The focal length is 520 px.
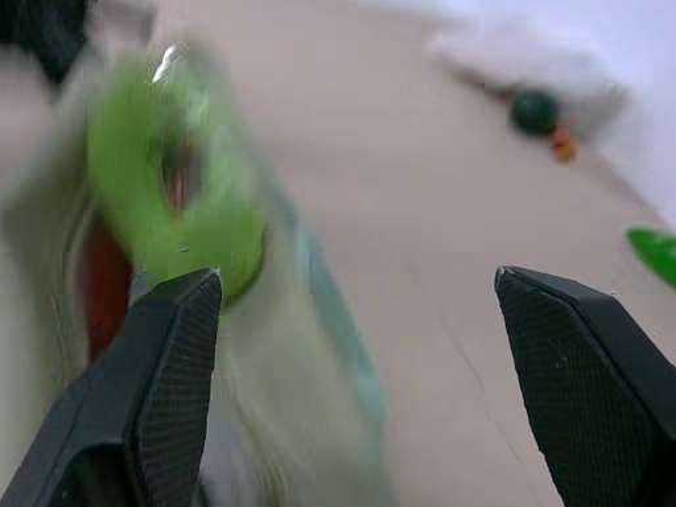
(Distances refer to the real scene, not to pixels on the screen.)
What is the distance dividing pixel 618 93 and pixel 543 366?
0.690m

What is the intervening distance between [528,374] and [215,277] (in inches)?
2.35

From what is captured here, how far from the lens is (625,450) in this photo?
6.7 centimetres

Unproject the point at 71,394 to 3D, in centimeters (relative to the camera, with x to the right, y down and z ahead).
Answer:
(-3.4, 1.8, 6.5)

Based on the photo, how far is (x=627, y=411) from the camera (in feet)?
0.217

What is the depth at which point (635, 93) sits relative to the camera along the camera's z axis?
25.60 inches

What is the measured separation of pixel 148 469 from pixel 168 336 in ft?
0.056

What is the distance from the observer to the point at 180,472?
7.4cm

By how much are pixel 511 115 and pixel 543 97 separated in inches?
1.69

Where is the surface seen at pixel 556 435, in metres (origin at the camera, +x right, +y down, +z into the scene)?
(0.033, 0.028, 0.083)

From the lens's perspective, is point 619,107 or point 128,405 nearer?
point 128,405

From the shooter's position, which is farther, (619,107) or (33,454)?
(619,107)

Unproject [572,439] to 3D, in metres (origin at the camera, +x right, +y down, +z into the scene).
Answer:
(0.034, 0.027, 0.078)

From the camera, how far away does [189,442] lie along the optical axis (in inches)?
3.06

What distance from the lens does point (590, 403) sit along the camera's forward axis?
0.073 metres

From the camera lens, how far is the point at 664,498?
0.064 metres

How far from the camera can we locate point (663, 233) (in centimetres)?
55.3

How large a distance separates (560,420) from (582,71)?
2.217ft

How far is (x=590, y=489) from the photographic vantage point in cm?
7.4
